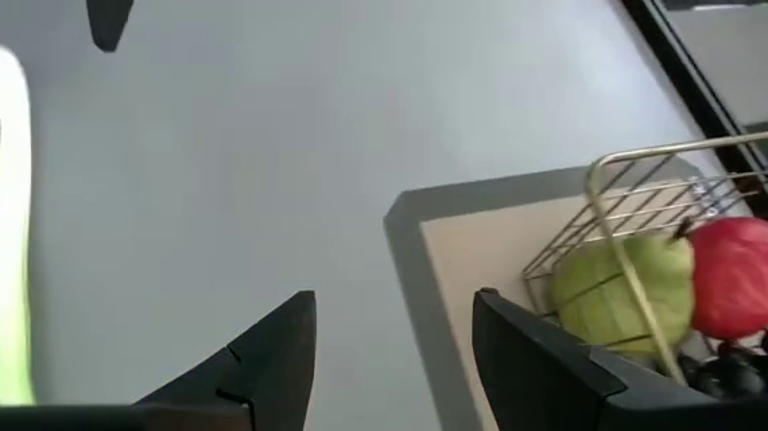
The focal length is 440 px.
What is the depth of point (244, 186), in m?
0.31
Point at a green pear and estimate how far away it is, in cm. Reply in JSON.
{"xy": [597, 309], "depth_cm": 26.4}
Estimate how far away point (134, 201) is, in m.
0.29
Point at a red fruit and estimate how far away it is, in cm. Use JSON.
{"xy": [744, 247], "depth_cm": 26.6}
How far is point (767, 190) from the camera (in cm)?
37.4
